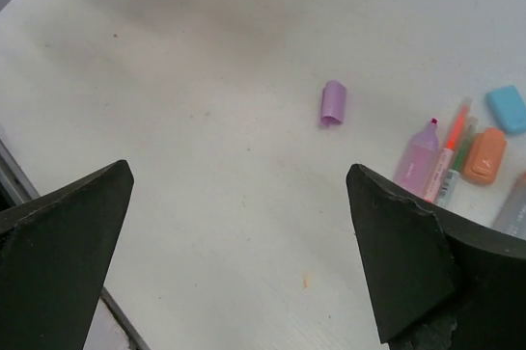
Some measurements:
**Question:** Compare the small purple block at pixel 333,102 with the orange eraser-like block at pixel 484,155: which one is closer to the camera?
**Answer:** The small purple block at pixel 333,102 and the orange eraser-like block at pixel 484,155 differ in depth, and the closer of them is the orange eraser-like block.

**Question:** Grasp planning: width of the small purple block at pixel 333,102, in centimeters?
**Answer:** Measured across, the small purple block at pixel 333,102 comes to 2.6 centimeters.

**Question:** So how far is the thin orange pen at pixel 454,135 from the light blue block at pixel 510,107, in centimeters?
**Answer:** The straight-line distance between the thin orange pen at pixel 454,135 and the light blue block at pixel 510,107 is 4.8 centimeters.

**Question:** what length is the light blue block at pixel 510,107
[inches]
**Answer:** The span of the light blue block at pixel 510,107 along its longest direction is 1.6 inches.

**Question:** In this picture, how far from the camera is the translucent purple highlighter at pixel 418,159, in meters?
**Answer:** Along the camera's viewing axis, the translucent purple highlighter at pixel 418,159 is 0.323 meters out.

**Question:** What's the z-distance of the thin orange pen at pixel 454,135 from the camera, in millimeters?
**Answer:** Seen from the camera, the thin orange pen at pixel 454,135 lies at a depth of 326 millimeters.

